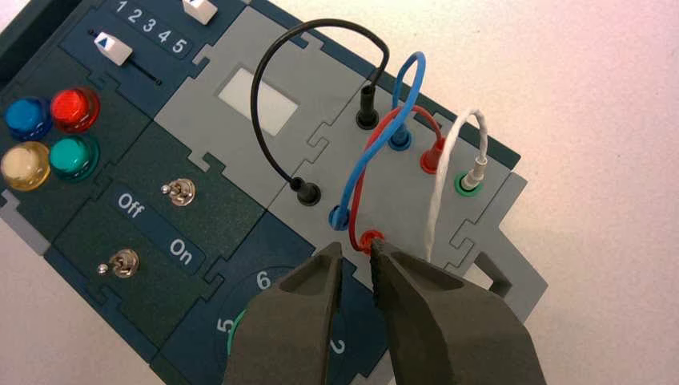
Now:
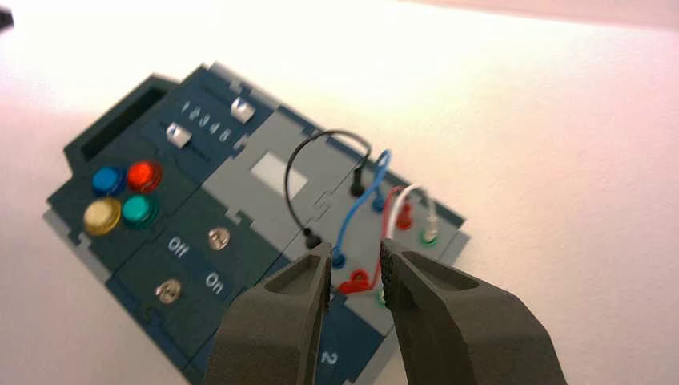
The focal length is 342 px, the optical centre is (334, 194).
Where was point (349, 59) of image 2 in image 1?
out of view
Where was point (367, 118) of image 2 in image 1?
[377, 15]
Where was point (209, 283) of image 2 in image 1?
[175, 251]
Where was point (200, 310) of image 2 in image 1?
[166, 286]
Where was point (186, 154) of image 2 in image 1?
[129, 75]
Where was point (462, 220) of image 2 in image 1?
[519, 156]
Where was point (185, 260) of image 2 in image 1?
[141, 222]
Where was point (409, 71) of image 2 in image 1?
out of view
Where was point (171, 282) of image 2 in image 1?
[126, 252]
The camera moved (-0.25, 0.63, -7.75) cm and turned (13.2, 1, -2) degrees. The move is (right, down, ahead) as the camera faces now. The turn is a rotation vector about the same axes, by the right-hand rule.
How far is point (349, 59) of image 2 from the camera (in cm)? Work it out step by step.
Match in image 1: out of view, so can't triangulate
Estimated depth ≈ 45.3 cm
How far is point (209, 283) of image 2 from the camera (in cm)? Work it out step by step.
Match in image 1: (175, 251)
Lens distortion: small
With the camera's turn undone = (175, 251) rotated by (-13.2, -1, 2) degrees = (153, 331)
Parallax in x = 153 - 209 = -56 px
Pixels from centre = 153 - 334 = -181 px
Depth = (focal length × move right - pixels from centre × move ahead) / parallax = (342 × (-0.25) - (-181) × (-7.75)) / (-56) = (-85.5 - 1402.75) / (-56) = -1488.25 / (-56) = 26.6 cm
